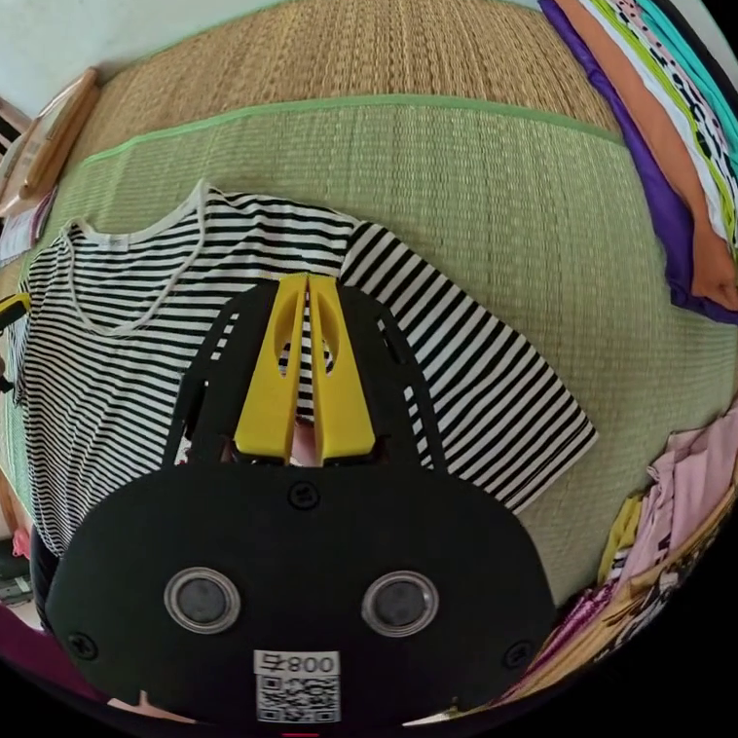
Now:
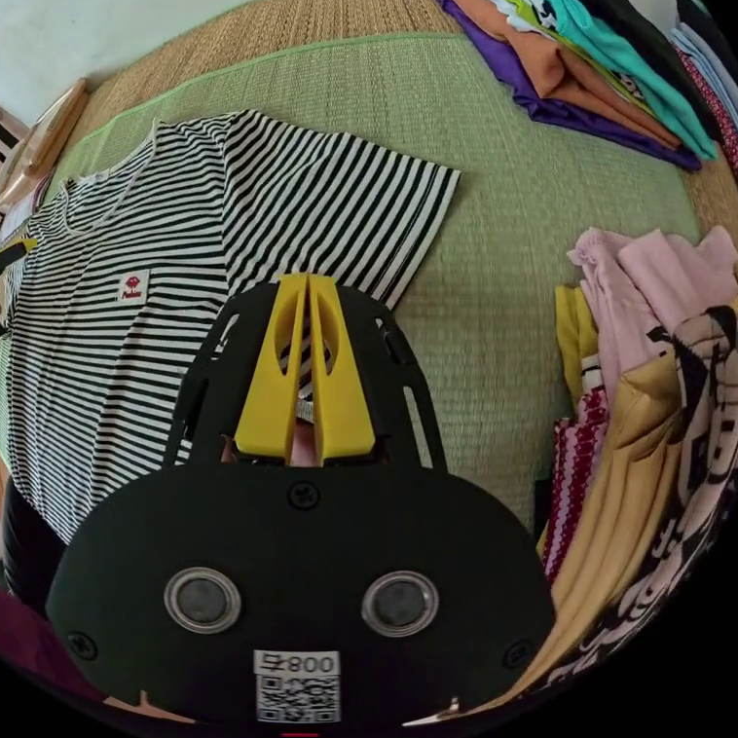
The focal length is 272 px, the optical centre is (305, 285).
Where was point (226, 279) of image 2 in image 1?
hidden
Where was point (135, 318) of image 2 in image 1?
hidden
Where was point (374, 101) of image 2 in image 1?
[546, 246]
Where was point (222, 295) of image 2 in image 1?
hidden
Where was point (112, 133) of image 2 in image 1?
[131, 167]
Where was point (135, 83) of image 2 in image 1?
[160, 87]
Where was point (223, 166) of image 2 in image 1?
hidden
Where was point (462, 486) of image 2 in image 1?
on the gripper
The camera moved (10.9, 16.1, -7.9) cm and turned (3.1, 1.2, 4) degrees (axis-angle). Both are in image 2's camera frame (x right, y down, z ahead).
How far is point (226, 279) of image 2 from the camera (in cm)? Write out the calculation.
Match in image 1: hidden, so can't triangulate
Depth by eye ≈ 23.8 cm
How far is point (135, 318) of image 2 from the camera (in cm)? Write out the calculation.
Match in image 1: hidden, so can't triangulate
Depth by eye ≈ 26.4 cm
